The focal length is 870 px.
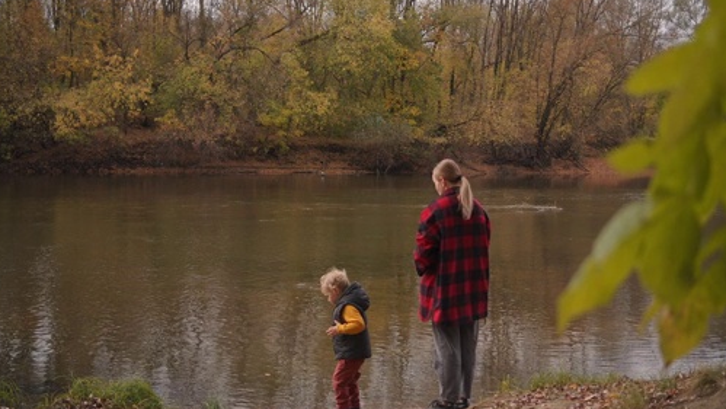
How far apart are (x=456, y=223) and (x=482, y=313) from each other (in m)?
0.79

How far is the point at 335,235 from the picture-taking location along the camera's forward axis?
63.1 feet

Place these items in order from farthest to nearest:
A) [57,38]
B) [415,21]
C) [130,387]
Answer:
1. [415,21]
2. [57,38]
3. [130,387]

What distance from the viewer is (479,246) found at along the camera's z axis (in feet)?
22.3

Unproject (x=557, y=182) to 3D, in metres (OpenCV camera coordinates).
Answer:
(8.10, -0.91, 35.99)

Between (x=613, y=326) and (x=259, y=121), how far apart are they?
30.1m

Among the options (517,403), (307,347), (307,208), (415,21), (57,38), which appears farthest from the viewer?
(415,21)

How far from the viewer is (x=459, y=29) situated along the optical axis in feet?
162

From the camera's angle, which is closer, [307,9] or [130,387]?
[130,387]

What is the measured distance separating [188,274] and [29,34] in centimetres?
2573

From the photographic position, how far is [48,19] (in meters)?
39.8

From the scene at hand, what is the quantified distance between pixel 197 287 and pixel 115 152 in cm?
2451

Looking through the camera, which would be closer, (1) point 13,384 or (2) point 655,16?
(1) point 13,384

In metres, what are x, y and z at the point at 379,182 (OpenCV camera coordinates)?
(0.63, -0.86, 34.28)

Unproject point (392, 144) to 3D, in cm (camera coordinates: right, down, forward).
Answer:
(137, -279, 4081)

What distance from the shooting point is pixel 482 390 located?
9.20 m

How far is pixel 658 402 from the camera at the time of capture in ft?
16.4

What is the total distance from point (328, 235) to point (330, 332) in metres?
12.1

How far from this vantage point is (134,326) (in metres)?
11.6

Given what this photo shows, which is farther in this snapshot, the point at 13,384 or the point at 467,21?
the point at 467,21

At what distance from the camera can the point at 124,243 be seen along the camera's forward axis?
17.8 meters

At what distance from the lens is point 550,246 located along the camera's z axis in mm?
17895

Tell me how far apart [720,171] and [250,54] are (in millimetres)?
40587
